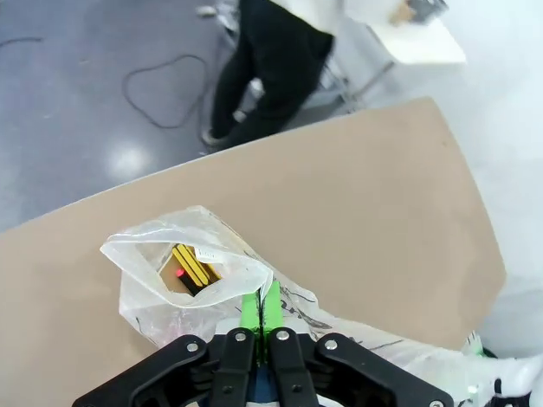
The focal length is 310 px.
Pixel x=190, y=364 sits 8.9 cm from the camera.
Pixel x=315, y=398 sits 7.3 cm from the camera.
Pixel x=153, y=52 sits 145.7 cm from the camera.
Pixel x=12, y=158 sits 105.7 cm from the camera.
Pixel x=299, y=364 sits 8.8 cm from the camera.
